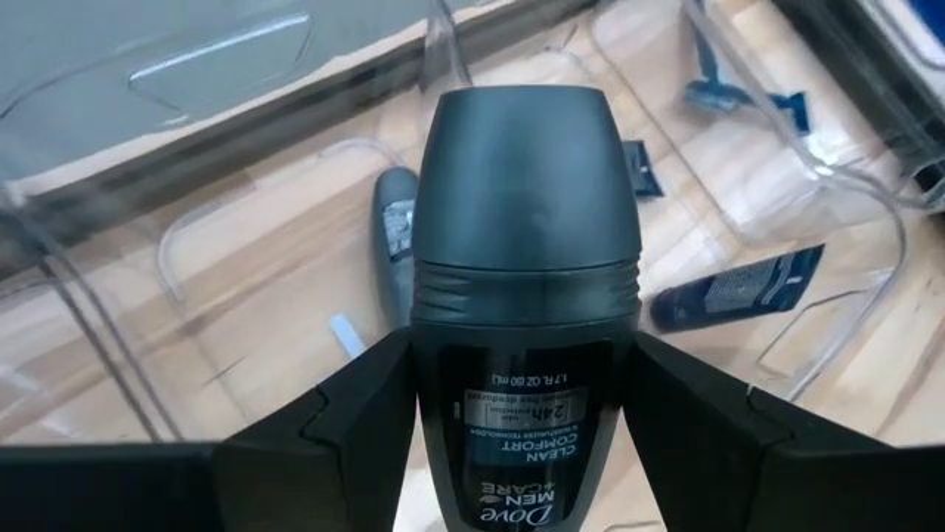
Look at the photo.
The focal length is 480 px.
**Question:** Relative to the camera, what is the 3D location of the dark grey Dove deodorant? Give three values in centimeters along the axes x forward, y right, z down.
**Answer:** (8.0, 0.8, 0.2)

